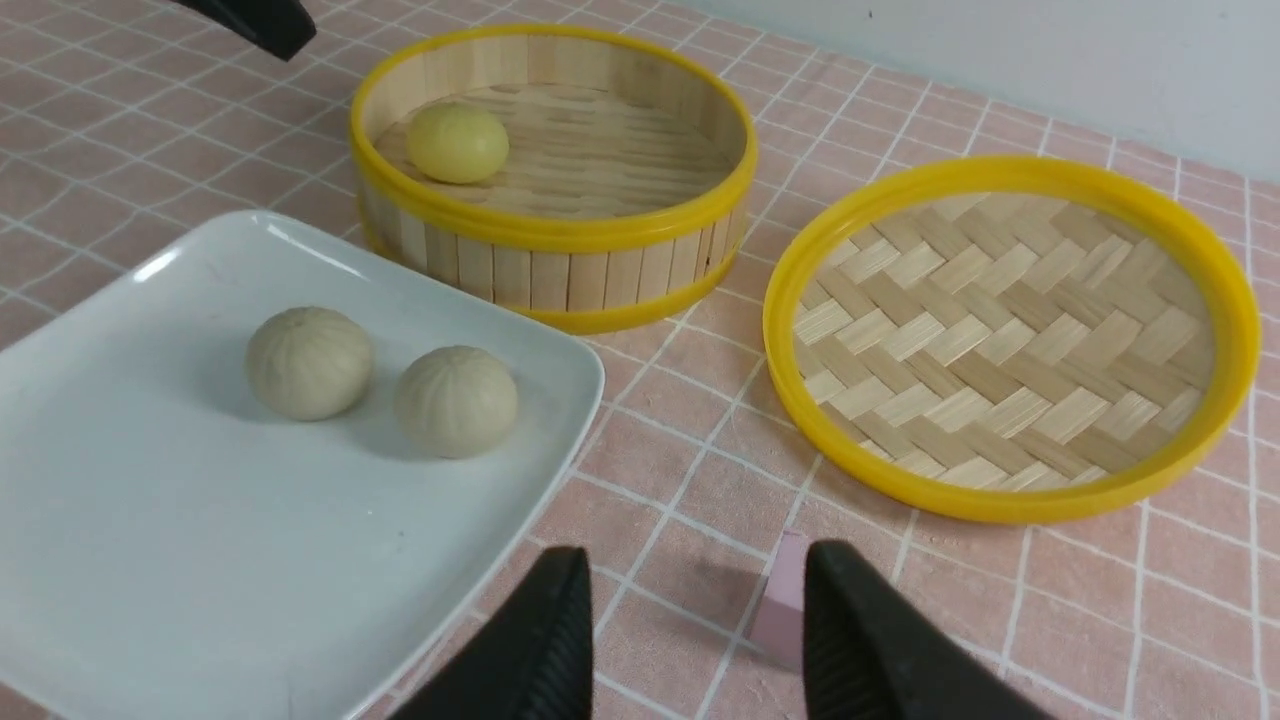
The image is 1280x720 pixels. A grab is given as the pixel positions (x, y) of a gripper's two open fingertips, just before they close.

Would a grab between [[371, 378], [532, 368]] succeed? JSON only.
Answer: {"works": false, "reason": "slips"}

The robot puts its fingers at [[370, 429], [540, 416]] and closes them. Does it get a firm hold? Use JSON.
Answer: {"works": true}

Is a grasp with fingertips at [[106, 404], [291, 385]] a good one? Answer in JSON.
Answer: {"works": false, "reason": "finger_hits_object"}

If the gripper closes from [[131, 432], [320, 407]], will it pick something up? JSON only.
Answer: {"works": false, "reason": "finger_hits_object"}

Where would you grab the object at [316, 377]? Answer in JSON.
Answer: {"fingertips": [[223, 395], [399, 380]]}

